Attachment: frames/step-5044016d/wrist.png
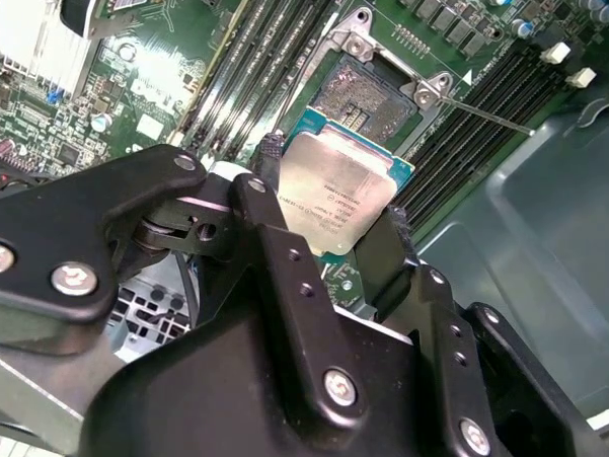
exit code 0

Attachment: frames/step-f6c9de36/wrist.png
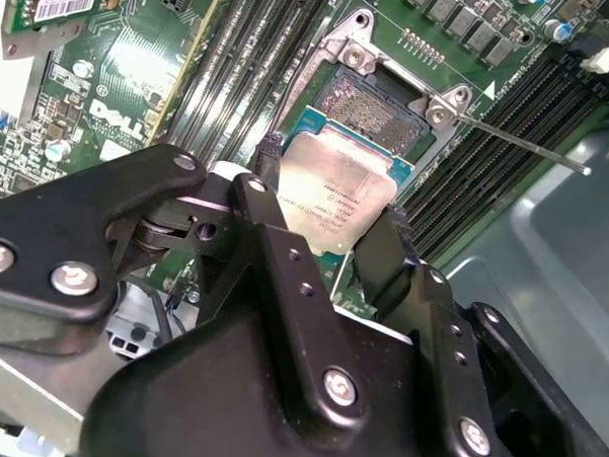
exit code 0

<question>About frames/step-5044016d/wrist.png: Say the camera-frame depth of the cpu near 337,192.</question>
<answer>The cpu near 337,192 is at a depth of 14.3 centimetres.</answer>
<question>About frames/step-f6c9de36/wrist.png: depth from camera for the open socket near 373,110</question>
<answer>Judging by eye, the open socket near 373,110 is 18.3 centimetres from the camera.</answer>
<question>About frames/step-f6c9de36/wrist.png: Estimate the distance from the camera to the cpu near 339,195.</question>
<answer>Seen from the camera, the cpu near 339,195 lies at a depth of 14.4 centimetres.</answer>
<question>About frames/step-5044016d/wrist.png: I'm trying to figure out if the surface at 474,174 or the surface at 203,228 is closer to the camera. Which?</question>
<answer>Of the surface at 203,228 and the surface at 474,174, the one nearer the lens is the surface at 203,228.</answer>
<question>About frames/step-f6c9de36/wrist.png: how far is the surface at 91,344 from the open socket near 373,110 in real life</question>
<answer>Measured point to point, the open socket near 373,110 and the surface at 91,344 are 15.4 centimetres apart.</answer>
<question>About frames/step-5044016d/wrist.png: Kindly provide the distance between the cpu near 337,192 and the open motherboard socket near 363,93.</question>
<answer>The cpu near 337,192 and the open motherboard socket near 363,93 are 9.9 centimetres apart.</answer>
